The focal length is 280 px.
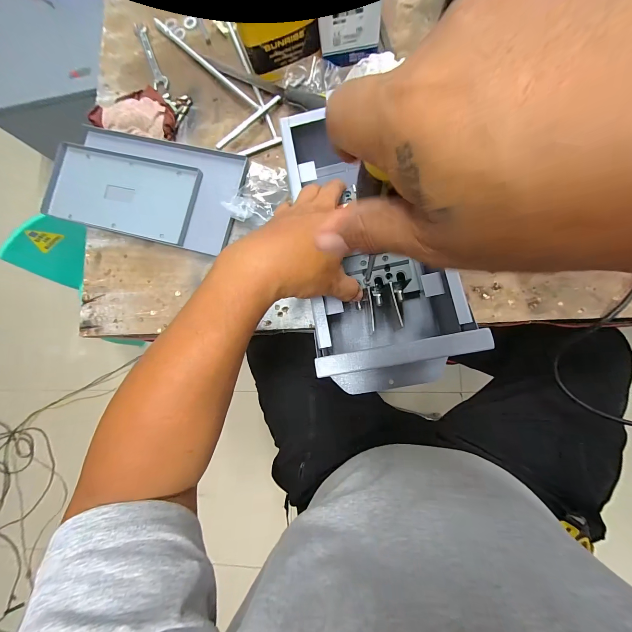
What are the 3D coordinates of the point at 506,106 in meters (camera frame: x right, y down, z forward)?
(0.051, -0.056, 0.075)

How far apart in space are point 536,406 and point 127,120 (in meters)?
0.800

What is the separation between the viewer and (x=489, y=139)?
7.8 centimetres

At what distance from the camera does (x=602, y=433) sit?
1.352 ft

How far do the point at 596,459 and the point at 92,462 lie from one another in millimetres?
623

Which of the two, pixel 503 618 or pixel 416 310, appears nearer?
pixel 503 618

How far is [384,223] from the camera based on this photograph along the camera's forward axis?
12.4 centimetres

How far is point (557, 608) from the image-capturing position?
0.172 m

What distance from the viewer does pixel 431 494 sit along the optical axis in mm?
287

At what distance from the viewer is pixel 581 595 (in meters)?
0.178

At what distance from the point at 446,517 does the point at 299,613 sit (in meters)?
0.150

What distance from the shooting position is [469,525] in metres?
0.247

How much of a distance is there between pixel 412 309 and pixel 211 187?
1.179ft

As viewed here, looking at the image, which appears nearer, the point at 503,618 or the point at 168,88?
the point at 503,618

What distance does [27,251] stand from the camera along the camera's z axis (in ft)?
2.654

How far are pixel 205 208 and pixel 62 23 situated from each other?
4.335 feet

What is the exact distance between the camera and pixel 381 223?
0.409 ft

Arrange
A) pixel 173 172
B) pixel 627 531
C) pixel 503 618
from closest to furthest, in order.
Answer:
pixel 503 618 < pixel 173 172 < pixel 627 531

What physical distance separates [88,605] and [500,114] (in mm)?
316

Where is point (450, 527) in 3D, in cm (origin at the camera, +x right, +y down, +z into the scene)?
(12.1, 19.1, 25.2)

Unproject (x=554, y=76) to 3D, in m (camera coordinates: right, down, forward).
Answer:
(0.062, -0.062, 0.072)

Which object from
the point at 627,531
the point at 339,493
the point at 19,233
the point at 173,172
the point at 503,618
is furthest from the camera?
the point at 627,531

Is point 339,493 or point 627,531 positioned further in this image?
point 627,531
